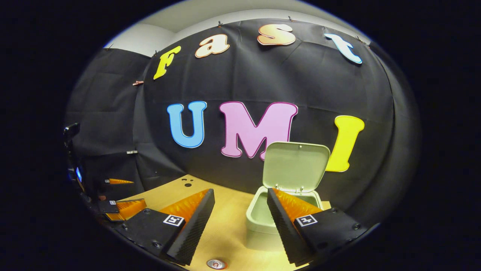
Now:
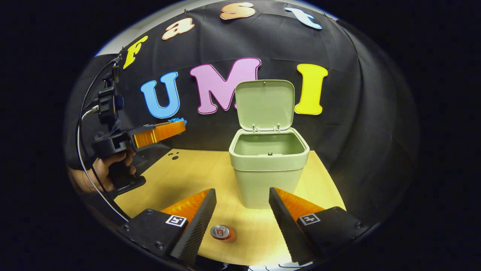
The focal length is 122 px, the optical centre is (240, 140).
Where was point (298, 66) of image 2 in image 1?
[336, 118]
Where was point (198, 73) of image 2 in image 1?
[228, 111]
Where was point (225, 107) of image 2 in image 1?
[250, 155]
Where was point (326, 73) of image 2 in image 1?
[362, 127]
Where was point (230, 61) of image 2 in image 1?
[264, 104]
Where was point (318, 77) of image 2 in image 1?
[354, 132]
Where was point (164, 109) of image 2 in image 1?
[187, 138]
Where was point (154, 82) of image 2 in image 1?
[181, 106]
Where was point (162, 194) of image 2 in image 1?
hidden
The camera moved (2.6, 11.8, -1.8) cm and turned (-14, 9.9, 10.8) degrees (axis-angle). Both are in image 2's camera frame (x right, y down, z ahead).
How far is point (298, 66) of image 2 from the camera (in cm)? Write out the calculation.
Match in image 1: (336, 118)
Lens distortion: too large to triangulate
Depth by eye ≈ 41.6 cm
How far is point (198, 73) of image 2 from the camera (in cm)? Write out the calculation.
Match in image 1: (228, 111)
Lens distortion: too large to triangulate
Depth by eye ≈ 50.9 cm
